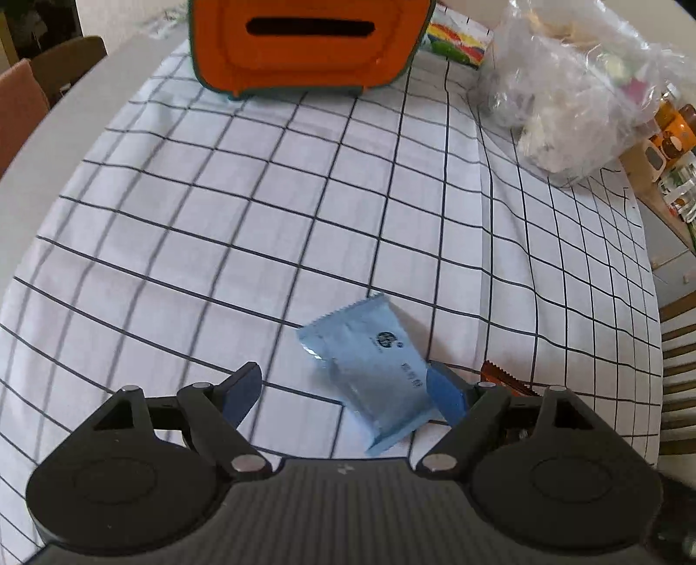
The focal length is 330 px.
The white black-grid cloth seen at (213, 224) is the target. Which way does the light blue snack packet have to move in the image to reach it, right or left?
Answer:
left
Quick check: is the light blue snack packet more than 3 inches wide? Answer yes or no.
Answer:
no
To land on the white black-grid cloth seen at (213, 224), should the light blue snack packet move up or down on screen?
Answer:
up
